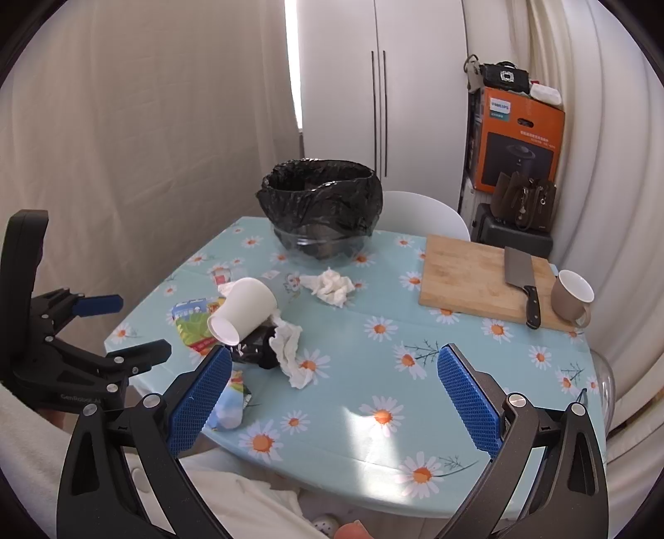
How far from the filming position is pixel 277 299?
483mm

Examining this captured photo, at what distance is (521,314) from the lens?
38.1 cm

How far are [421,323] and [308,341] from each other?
193 millimetres

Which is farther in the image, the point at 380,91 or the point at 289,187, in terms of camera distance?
the point at 380,91

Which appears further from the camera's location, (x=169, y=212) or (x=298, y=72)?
(x=298, y=72)

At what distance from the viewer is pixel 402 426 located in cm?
27.9

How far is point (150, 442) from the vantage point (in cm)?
4.7

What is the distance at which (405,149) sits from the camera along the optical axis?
1.309m

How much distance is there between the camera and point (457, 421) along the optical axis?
0.888 feet

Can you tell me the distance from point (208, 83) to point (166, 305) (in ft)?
2.801

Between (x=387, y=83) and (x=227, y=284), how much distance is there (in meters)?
1.372

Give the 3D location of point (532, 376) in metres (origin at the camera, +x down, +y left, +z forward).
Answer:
(0.164, -0.328, 0.296)

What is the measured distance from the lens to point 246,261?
60.0 centimetres

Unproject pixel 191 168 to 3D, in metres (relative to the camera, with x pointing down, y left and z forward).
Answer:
(-0.396, 0.513, 0.781)

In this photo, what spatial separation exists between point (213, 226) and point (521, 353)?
1.085 m

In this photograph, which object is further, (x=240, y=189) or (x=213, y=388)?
(x=240, y=189)

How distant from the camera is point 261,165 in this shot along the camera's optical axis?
117.8cm

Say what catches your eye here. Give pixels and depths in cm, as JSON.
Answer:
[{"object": "white chair", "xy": [423, 212], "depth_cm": 69.2}, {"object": "tipped white paper cup", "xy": [244, 309], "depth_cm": 33.3}, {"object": "black bag", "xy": [322, 207], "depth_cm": 43.2}, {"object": "orange box", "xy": [519, 141], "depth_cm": 80.9}]
